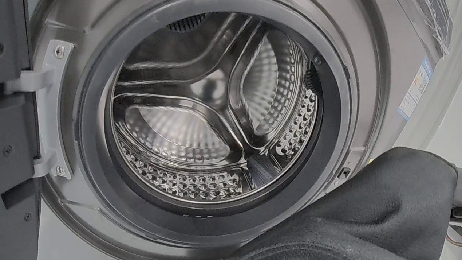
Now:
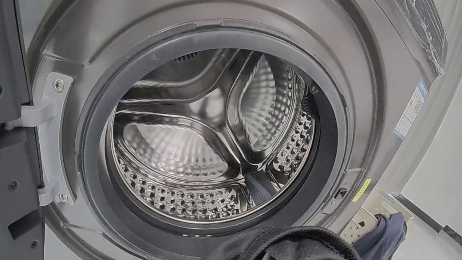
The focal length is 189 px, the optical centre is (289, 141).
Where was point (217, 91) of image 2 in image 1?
[219, 73]
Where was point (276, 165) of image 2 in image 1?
[279, 149]
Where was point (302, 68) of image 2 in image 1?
[304, 34]
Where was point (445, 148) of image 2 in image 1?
[449, 138]
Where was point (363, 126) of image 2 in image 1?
[367, 102]
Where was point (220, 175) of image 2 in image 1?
[222, 159]
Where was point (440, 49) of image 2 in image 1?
[444, 28]
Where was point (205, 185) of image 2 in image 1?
[207, 169]
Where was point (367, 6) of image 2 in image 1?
out of view
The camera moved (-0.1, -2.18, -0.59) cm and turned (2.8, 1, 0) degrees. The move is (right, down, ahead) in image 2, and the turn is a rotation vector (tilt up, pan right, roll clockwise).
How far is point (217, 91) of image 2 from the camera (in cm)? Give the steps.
In image 1: (219, 73)
Lens distortion: too large to triangulate
Depth by eye ≈ 40.7 cm
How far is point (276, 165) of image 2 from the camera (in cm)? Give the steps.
In image 1: (279, 149)
Lens distortion: small
With the camera's turn undone = (279, 149) rotated by (-2.8, -1, 0) degrees = (276, 158)
Shift in y = 158 - 165 = -7 px, too small to triangulate
Depth by eye ≈ 56.2 cm
